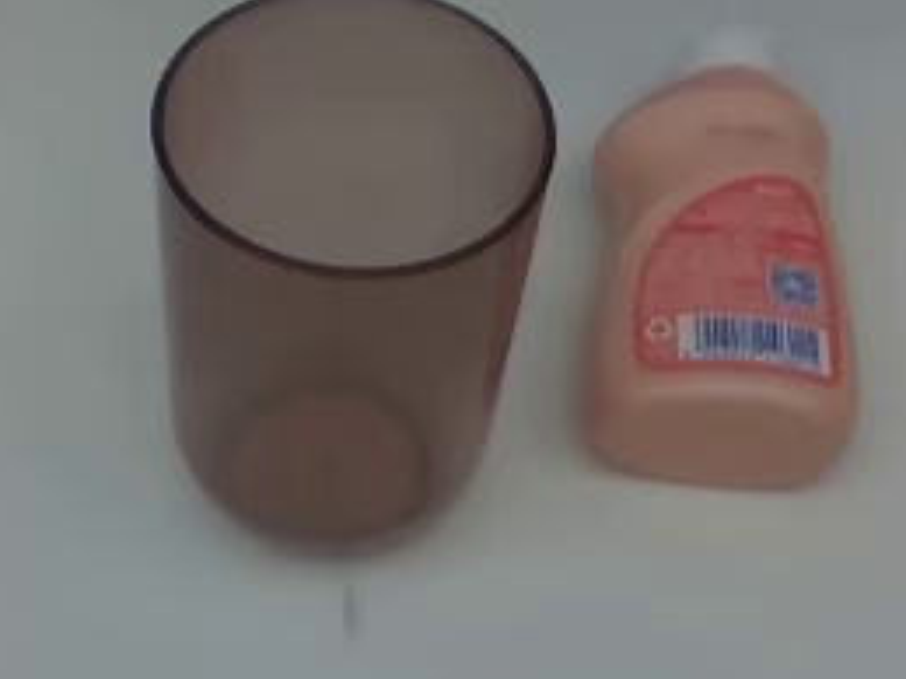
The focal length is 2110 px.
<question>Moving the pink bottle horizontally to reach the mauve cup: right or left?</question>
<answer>left</answer>
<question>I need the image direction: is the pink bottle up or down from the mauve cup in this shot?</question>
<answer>down</answer>
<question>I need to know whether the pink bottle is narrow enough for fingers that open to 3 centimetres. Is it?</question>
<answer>Nope.</answer>
